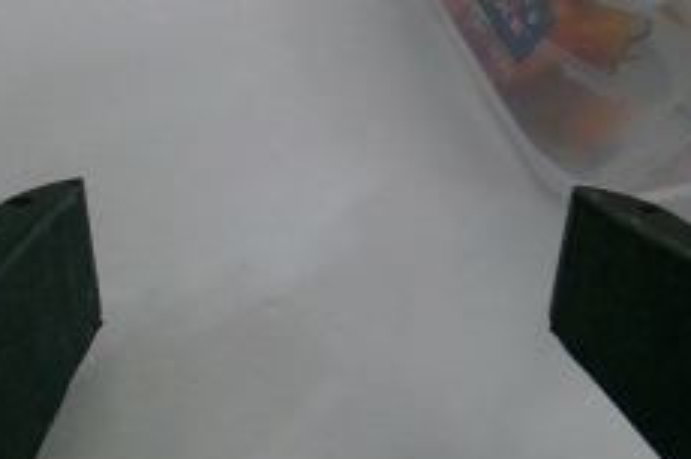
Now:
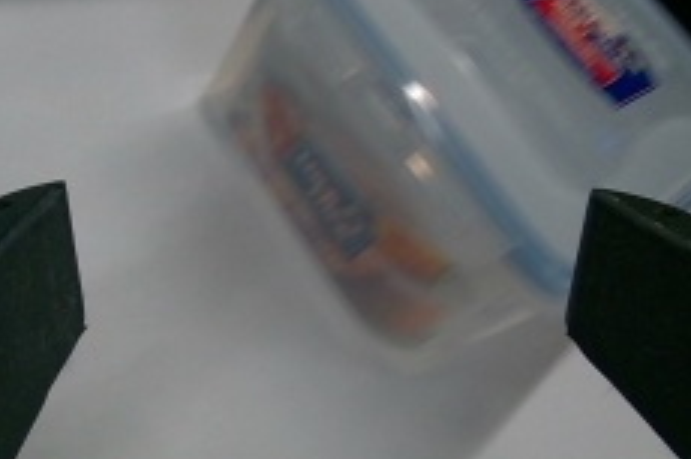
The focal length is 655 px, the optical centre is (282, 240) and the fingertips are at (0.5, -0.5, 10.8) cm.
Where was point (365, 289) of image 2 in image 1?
[534, 96]
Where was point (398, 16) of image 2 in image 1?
out of view
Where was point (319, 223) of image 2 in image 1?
[493, 25]
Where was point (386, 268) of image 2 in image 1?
[561, 59]
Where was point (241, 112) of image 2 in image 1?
out of view
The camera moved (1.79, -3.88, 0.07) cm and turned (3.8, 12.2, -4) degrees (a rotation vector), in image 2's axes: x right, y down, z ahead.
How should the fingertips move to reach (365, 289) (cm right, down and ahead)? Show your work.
Same point in image 1: (534, 96)
Lens distortion: small
Corrected for the turn = (534, 96) rotated by (-3.8, -12.2, 4) degrees = (389, 160)
Parallax in y = 160 - 289 = -129 px
Pixels from centre = 160 - 240 = -80 px
Depth = (focal length · move down - pixels from centre · move ahead) / parallax = (655 · (-3.88) - (-80) · 0.07) / (-129) = (-2541.4 - (-5.6)) / (-129) = -2535.8 / (-129) = 19.7 cm
Right of the camera = (x - centre x) · depth / focal length = (365 - 282) · 19.7 / 655 = 2.5 cm
Down from the camera = (y - centre y) · depth / focal length = (289 - 240) · 19.7 / 655 = 1.5 cm
Offset = (right, down, depth) - fingertips = (2.5, 1.5, 19.7) - (0.5, -0.5, 10.8) = (2.0, 2.0, 8.9) cm
Between the fingers? no
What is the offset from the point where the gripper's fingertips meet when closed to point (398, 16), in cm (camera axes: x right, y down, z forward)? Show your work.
Same point in image 1: out of view, so can't triangulate
Depth by eye ≈ 16.5 cm
Right of the camera = (x - centre x) · depth / focal length = (398 - 282) · 16.5 / 655 = 2.9 cm
Down from the camera = (y - centre y) · depth / focal length = (16 - 240) · 16.5 / 655 = -5.6 cm
Offset = (right, down, depth) - fingertips = (2.9, -5.6, 16.5) - (0.5, -0.5, 10.8) = (2.4, -5.1, 5.7) cm
Between the fingers? no
